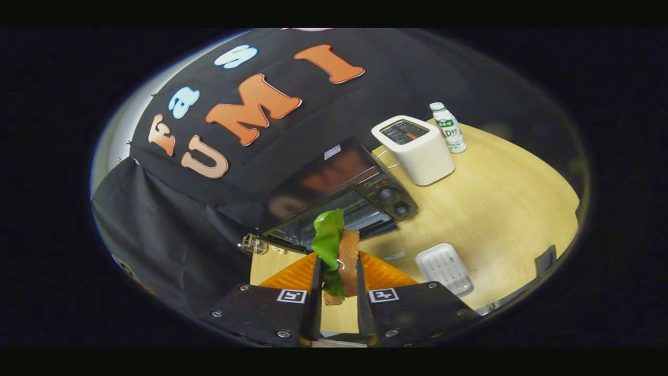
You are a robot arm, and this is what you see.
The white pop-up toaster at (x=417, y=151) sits 32 cm from the camera.
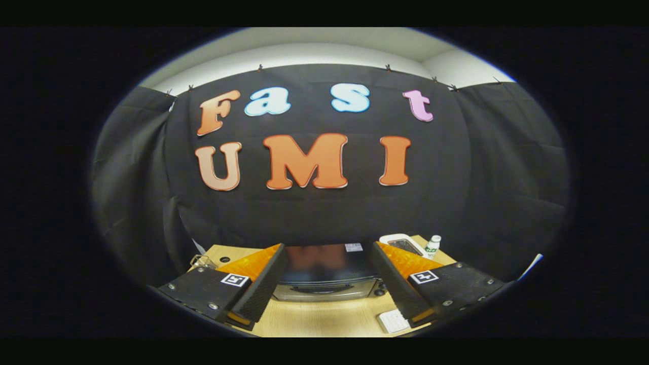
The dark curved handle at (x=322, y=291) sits 35 cm from the camera.
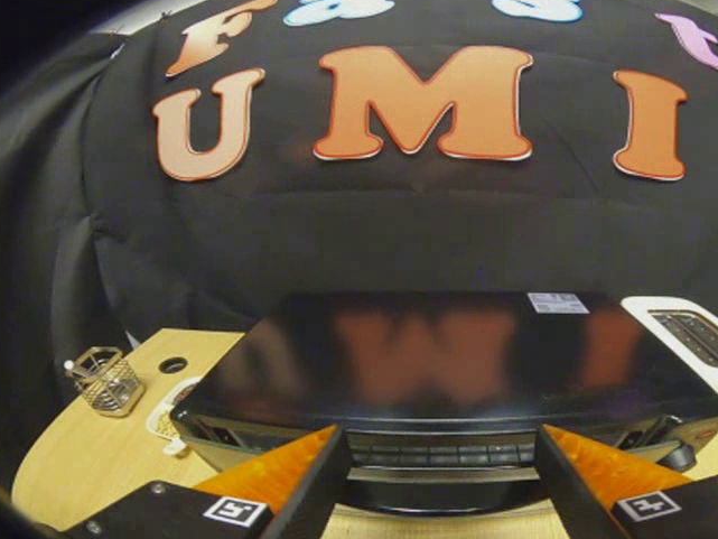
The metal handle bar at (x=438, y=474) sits 16 cm from the camera.
